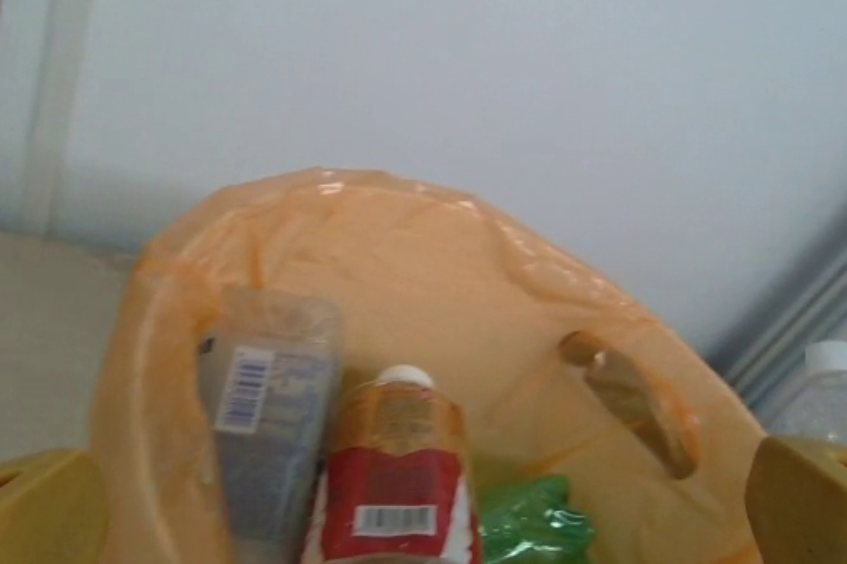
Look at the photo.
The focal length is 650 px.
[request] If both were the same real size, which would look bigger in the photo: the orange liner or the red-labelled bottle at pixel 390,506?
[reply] the red-labelled bottle
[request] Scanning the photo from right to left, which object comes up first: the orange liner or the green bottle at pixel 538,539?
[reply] the green bottle
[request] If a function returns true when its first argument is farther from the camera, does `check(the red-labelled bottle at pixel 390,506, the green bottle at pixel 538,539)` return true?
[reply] no
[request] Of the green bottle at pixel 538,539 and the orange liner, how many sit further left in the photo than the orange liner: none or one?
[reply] none
